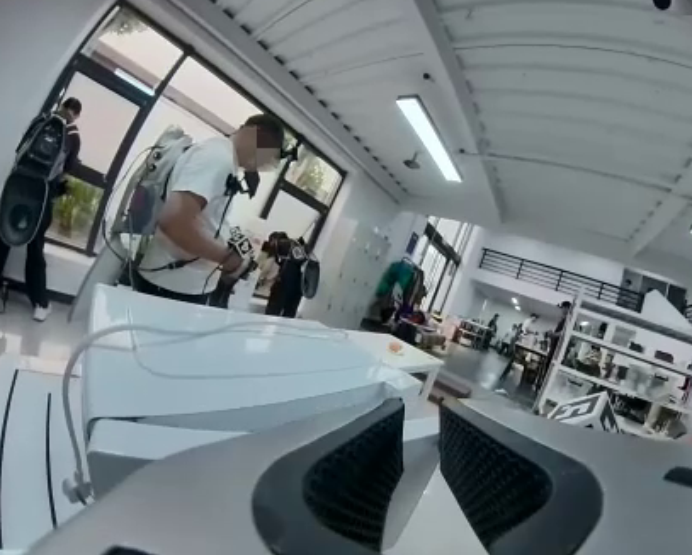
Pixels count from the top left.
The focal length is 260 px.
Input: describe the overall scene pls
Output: It's a bright, white indoor workspace with a corrugated ceiling, tall dark-framed windows on the left and cluttered shelves on the right. Several people are around, including one in a white T-shirt with a backpack and gear strapped on, standing behind a glossy white surface. The camera view is tilted, with dark textured gripper pads in the foreground.
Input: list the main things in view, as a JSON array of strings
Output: ["people wearing backpacks", "windows", "white surface", "white cable", "ceiling light", "shelving unit", "black railing", "black-and-white patterned marker", "gripper jaws"]
Input: Can you tell how far the point seen at 254,356 is from the camera? Give it in centimetres.
Output: 34
Input: how far between the surface at 657,268 and the surface at 380,210
Give it in centimetres.
Output: 452
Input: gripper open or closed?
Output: Partly open, gap between the jaws
Input: Roughly how far is the point seen at 254,356 from the surface at 349,295 in the actual scene? Give it in centimetres.
Output: 360
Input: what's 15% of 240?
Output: 15% of 240 is 36.
Input: How far is the surface at 580,411 from where the picture was taken? Give it in centimetres.
Output: 17
